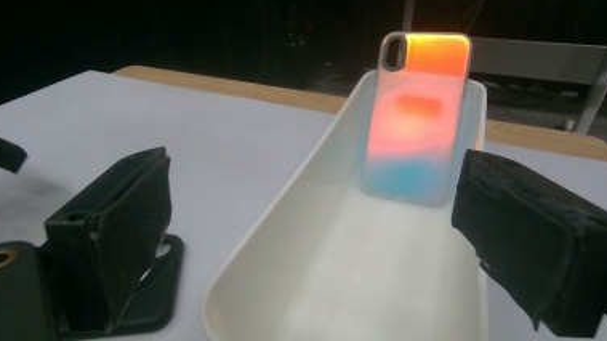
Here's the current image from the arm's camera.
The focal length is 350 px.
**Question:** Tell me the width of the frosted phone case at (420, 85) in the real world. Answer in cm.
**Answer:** approx. 6.9 centimetres

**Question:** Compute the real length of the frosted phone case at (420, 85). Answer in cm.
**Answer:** approx. 14.2 centimetres

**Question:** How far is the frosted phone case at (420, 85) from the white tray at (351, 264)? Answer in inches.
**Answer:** approx. 6.3 inches

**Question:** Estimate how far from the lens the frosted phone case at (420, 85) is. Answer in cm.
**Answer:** approx. 29.7 centimetres

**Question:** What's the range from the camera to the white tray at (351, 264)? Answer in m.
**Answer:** approx. 0.253 metres

